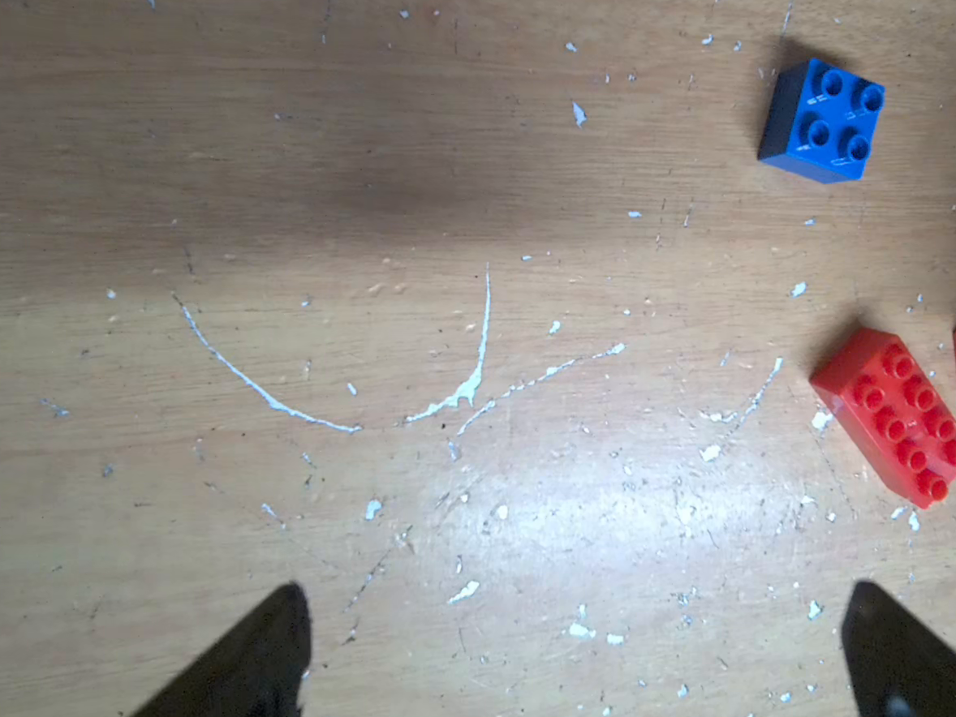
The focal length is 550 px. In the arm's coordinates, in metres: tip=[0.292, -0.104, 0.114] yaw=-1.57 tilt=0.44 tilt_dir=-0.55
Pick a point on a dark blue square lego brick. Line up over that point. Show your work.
Dark blue square lego brick: at (824, 113)
Spot straight below the gripper: (486, 412)
Gap right in the picture ≈ 0.117 m
Gap up in the picture ≈ 0.100 m
Picture right, in the arm's axes = (cos(yaw), sin(yaw)) = (cos(-1.57), sin(-1.57)) = (0.001, -1.000)
Picture up, in the arm's axes = (-sin(yaw), cos(yaw)) = (1.000, 0.001)
Move = gap right · picture right + gap up · picture up = 0.117 · (0.001, -1.000) + 0.100 · (1.000, 0.001) = (0.100, -0.117) m
Target = tip + move = (0.292, -0.104) + (0.100, -0.117) = (0.392, -0.221) m
Distance to move = √(0.100² + (-0.117)²) = 0.154 m
Lined up before moving (within 0.02 m)? 0.154 ≥ 0.02, so no
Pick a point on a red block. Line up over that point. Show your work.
Red block: at (873, 387)
Spot straight below the gripper: (486, 412)
Gap right in the picture ≈ 0.144 m
Gap up in the picture ≈ 0.006 m
Picture right, in the arm's axes = (cos(yaw), sin(yaw)) = (cos(-1.57), sin(-1.57)) = (0.001, -1.000)
Picture up, in the arm's axes = (-sin(yaw), cos(yaw)) = (1.000, 0.001)
Move = gap right · picture right + gap up · picture up = 0.144 · (0.001, -1.000) + 0.006 · (1.000, 0.001) = (0.006, -0.144) m
Target = tip + move = (0.292, -0.104) + (0.006, -0.144) = (0.298, -0.248) m
Distance to move = √(0.006² + (-0.144)²) = 0.144 m
Lined up before moving (within 0.02 m)? 0.144 ≥ 0.02, so no
